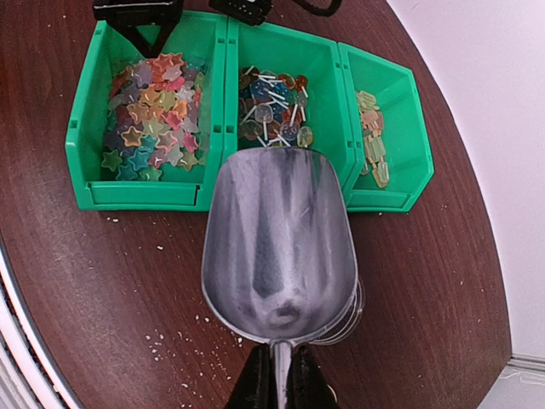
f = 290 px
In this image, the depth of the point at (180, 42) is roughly 0.248 metres.
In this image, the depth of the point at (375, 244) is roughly 0.351 metres.
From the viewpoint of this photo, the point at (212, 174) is 0.229 metres away.
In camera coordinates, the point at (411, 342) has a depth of 0.353 metres.
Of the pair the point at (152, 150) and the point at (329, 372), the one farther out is the point at (329, 372).
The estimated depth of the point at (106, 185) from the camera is 0.204 metres.
